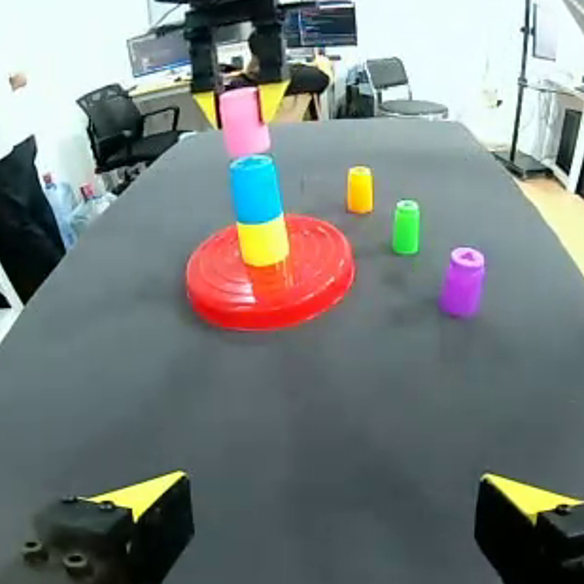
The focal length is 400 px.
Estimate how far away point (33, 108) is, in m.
1.702
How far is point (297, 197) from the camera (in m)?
0.540
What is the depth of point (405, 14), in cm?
235.8
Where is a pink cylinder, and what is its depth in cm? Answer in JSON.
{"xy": [244, 129], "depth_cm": 29.0}
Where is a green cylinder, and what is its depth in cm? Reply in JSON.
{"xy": [409, 208], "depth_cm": 39.1}
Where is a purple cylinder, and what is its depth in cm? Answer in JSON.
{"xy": [467, 261], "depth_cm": 32.0}
